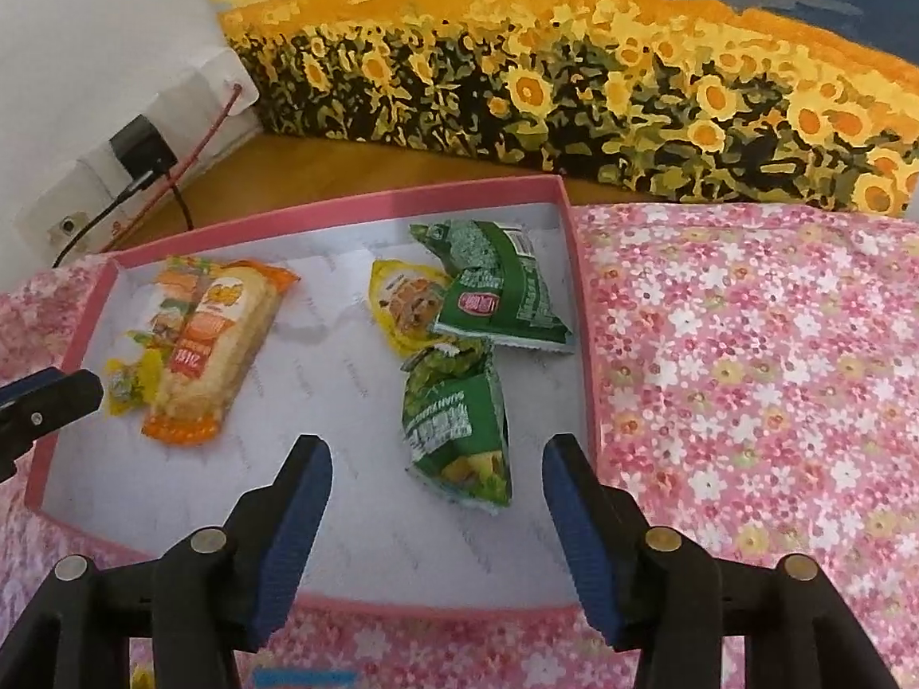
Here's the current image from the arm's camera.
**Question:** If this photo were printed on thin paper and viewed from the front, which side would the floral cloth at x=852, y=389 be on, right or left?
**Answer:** right

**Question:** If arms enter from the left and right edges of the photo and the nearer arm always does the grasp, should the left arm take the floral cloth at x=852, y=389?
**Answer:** no

